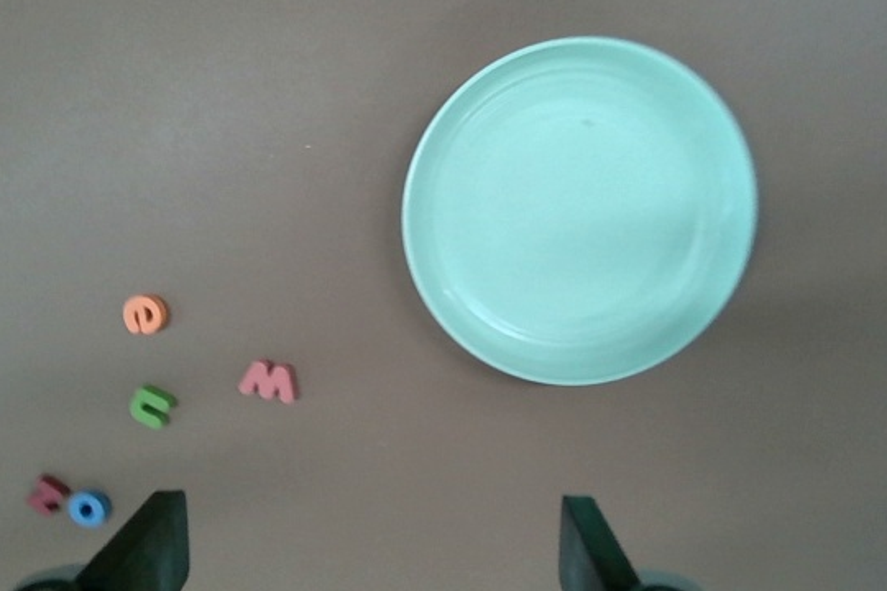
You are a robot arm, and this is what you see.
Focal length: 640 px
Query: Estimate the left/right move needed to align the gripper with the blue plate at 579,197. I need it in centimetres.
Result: Should be 10.7 cm right.
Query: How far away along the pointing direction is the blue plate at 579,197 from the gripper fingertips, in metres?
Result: I'd say 0.224 m.
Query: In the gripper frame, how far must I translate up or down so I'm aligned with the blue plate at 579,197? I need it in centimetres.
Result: The gripper should go 8.2 cm up.
